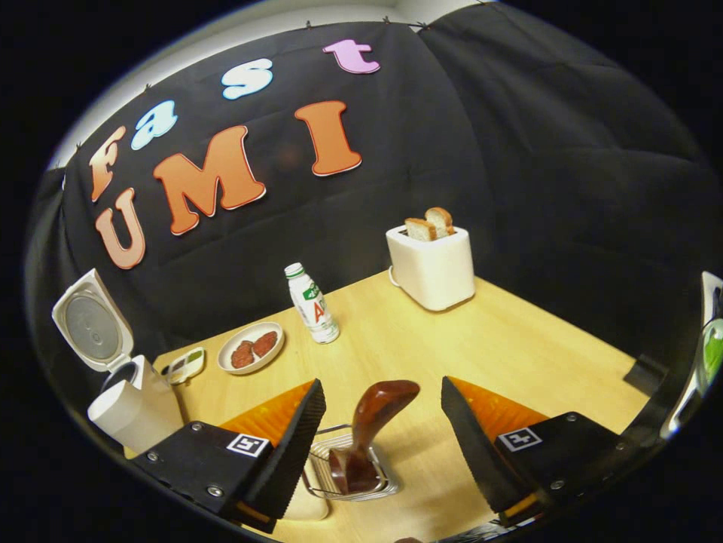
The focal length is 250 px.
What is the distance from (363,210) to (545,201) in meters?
0.585

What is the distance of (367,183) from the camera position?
71.0 centimetres

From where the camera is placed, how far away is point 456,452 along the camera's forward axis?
18.1 cm

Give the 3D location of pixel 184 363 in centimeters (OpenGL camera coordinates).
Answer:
(-54.6, -31.1, -53.6)

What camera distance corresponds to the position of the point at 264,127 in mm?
573

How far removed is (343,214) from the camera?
0.731 meters

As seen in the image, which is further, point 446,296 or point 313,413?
point 446,296

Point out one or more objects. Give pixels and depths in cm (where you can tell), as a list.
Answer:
- toaster (431, 265): 41.4 cm
- plate (250, 349): 52.9 cm
- spoon (367, 430)
- wire holder (381, 492)
- bottle (312, 304): 45.8 cm

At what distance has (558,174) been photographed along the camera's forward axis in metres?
0.469

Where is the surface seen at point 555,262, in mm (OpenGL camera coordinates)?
(624, 35, -598)

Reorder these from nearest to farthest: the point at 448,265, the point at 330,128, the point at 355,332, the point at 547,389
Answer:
the point at 547,389 → the point at 448,265 → the point at 355,332 → the point at 330,128

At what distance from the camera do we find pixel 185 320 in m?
0.726

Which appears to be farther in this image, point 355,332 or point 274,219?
point 274,219

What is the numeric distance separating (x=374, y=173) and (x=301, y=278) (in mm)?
468

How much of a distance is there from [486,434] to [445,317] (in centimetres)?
39.8

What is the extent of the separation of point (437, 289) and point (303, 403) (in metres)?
0.371

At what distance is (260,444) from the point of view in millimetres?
63

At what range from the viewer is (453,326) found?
0.414m
